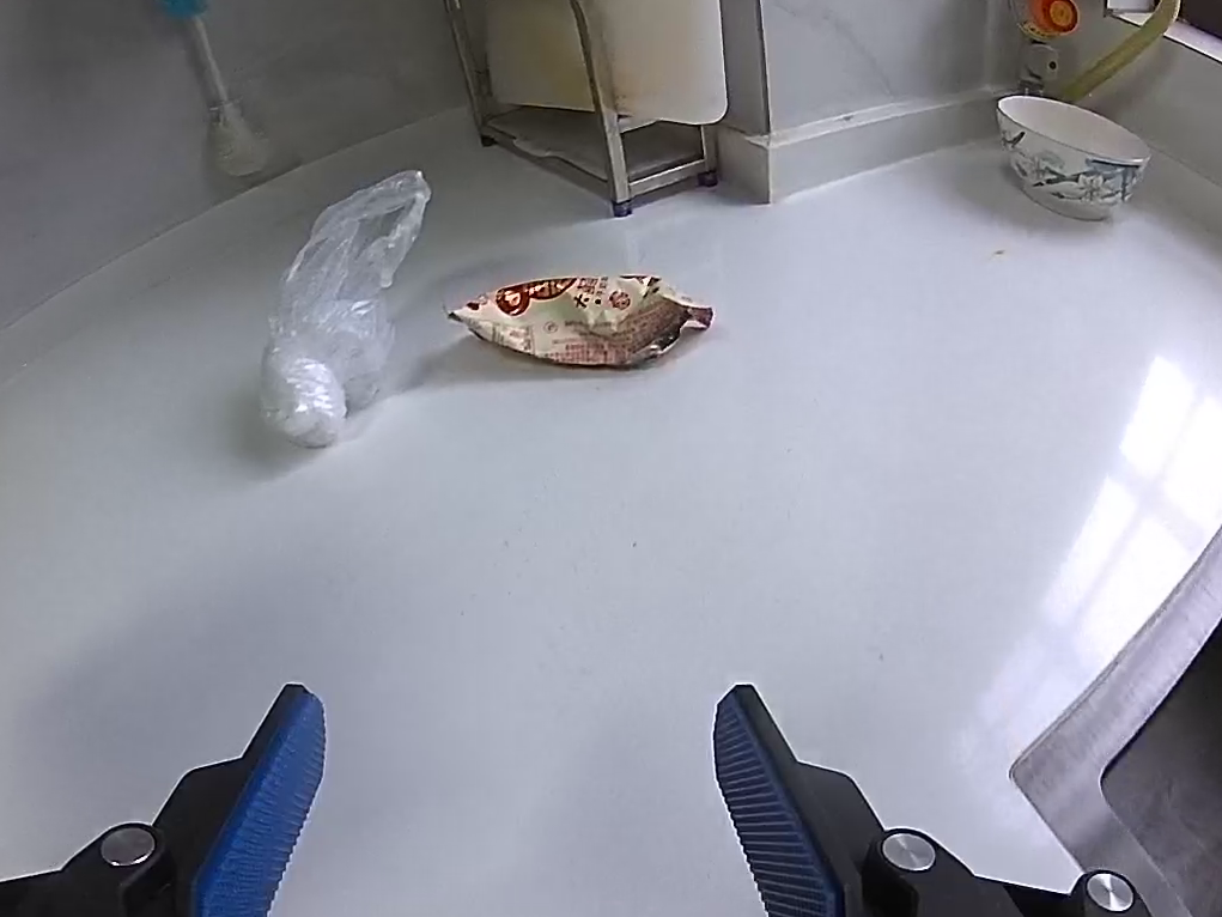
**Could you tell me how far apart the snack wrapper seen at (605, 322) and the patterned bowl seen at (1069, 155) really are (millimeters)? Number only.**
332

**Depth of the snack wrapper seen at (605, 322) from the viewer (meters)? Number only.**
0.325

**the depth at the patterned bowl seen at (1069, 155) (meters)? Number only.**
0.315

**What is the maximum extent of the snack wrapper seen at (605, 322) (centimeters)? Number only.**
11.6

